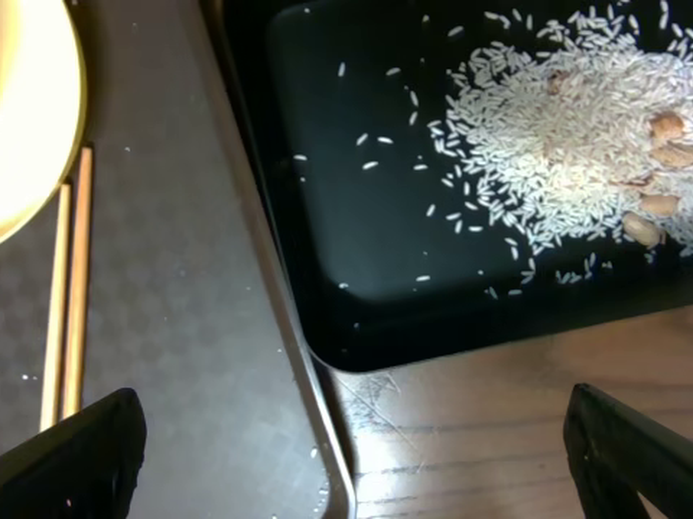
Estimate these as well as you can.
camera range to pixel (x=88, y=280):
253 millimeters.
pixel (x=195, y=189) camera distance:
243 millimeters.
pixel (x=224, y=231) depth (from camera):
245 millimeters.
pixel (x=172, y=196) ↔ pixel (x=208, y=68) distance:
68 millimeters.
